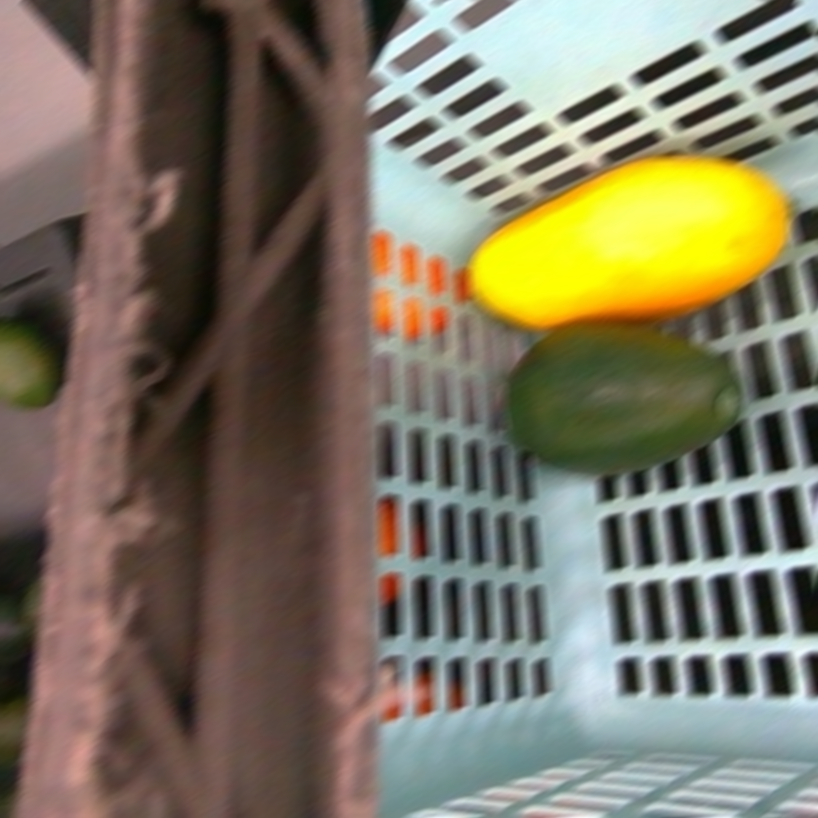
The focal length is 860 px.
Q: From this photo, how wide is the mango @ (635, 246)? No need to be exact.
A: 5 cm wide.
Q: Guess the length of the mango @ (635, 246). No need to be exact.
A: It comes to about 11 cm.
